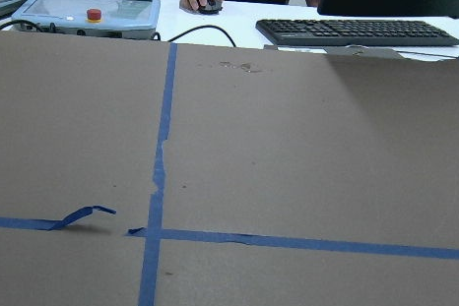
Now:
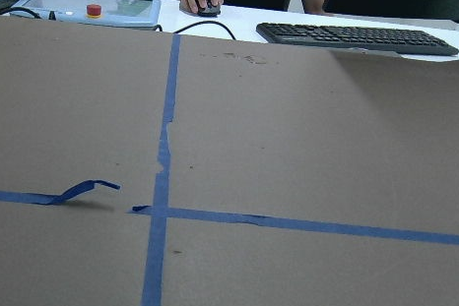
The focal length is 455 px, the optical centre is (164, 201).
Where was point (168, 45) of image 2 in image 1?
[165, 56]
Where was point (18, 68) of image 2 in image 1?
[20, 87]
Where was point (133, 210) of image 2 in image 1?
[129, 232]
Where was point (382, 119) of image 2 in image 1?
[372, 128]
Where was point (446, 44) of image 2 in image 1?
[447, 35]
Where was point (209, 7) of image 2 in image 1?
[210, 4]
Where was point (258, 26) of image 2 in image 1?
[258, 23]
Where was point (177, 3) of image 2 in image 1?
[178, 1]
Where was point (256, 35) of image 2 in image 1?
[256, 33]
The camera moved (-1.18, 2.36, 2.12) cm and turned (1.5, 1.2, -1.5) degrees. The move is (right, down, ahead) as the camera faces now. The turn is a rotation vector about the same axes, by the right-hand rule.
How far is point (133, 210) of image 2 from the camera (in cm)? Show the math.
In image 1: (129, 232)
Lens distortion: small
Without the rotation = (129, 232) rotated by (-1.5, -1.2, 1.5) degrees = (118, 243)
Shift in y = 243 - 210 = 33 px
Pixels from centre = 243 - 201 = 42 px
Depth = (focal length × move down - pixels from centre × move ahead) / shift = (455 × 2.36 - 42 × 2.12) / 33 = (1073.8 - 89.04) / 33 = 984.76 / 33 = 29.8 cm
